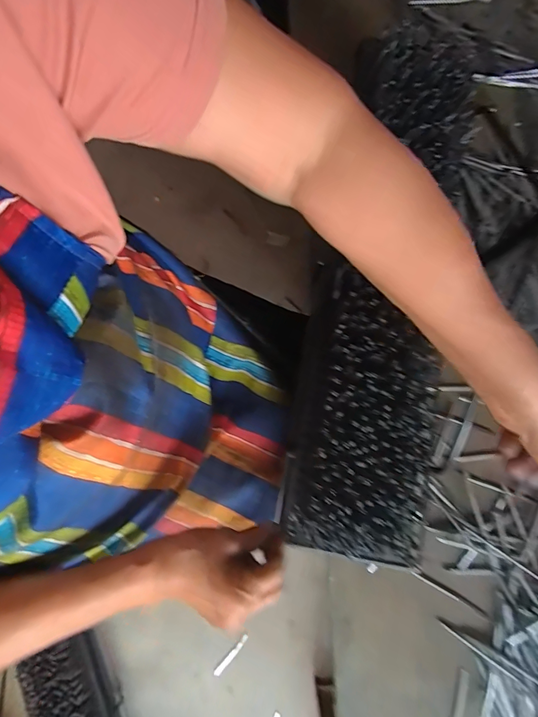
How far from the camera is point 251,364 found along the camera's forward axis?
48.7cm

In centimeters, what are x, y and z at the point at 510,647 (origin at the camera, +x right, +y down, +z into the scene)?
(27.0, 32.1, 46.8)

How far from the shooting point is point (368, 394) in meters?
0.395

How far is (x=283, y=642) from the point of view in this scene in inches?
37.03

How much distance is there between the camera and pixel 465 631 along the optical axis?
477 mm

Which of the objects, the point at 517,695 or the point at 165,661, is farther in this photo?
the point at 165,661

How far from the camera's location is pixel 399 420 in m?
0.392

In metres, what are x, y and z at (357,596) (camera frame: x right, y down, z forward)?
(0.102, 0.276, 0.481)

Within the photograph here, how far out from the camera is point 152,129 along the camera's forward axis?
0.635 ft

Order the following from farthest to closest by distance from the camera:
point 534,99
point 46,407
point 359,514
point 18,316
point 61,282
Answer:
point 534,99 > point 359,514 > point 61,282 > point 46,407 > point 18,316

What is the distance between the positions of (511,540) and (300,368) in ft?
1.057

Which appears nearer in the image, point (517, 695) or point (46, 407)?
point (46, 407)

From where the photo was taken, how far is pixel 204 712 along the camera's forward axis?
3.017 feet

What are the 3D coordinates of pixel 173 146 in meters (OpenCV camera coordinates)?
(-0.052, -0.115, 0.209)

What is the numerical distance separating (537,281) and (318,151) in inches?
17.13

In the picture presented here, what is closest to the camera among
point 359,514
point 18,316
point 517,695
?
point 18,316

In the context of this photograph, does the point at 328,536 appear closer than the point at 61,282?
No

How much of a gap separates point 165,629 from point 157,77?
1084 mm

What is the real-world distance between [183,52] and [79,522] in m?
0.348

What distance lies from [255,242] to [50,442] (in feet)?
2.951

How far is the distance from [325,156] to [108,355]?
210mm

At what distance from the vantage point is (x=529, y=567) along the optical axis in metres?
0.485

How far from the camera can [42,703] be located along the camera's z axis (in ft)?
2.635
